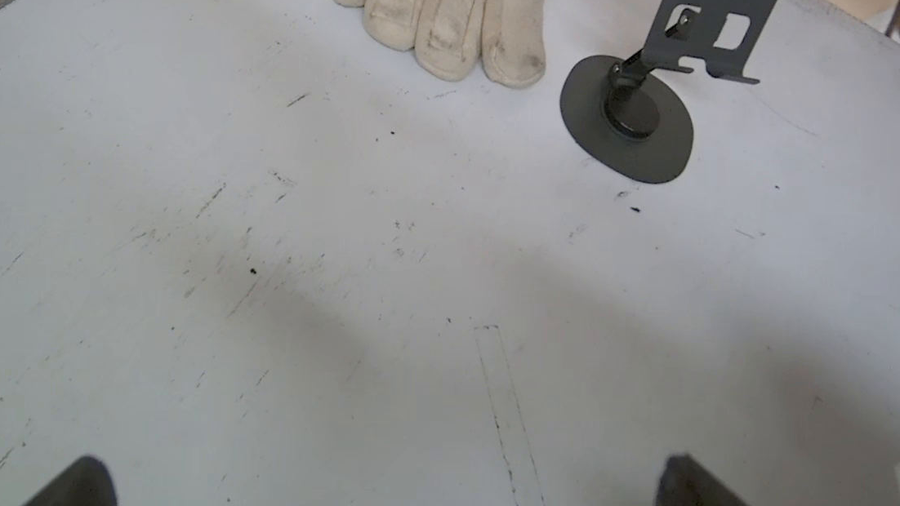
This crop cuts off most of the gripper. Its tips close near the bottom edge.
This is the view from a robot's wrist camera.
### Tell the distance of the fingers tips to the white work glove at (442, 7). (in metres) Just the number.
0.262

